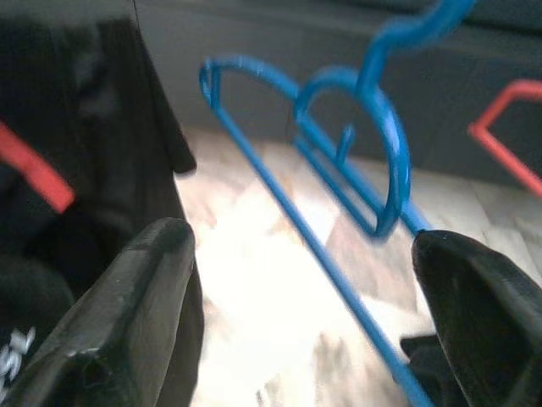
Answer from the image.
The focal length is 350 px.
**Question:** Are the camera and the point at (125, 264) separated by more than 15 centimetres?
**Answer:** no

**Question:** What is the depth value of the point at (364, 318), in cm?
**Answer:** 16.7 centimetres

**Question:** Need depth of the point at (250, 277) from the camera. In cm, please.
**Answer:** 93.9 centimetres

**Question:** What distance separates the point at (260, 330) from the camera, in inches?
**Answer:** 33.4 inches

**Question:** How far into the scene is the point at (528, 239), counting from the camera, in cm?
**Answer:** 110.7 centimetres

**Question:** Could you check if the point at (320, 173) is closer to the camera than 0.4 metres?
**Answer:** yes

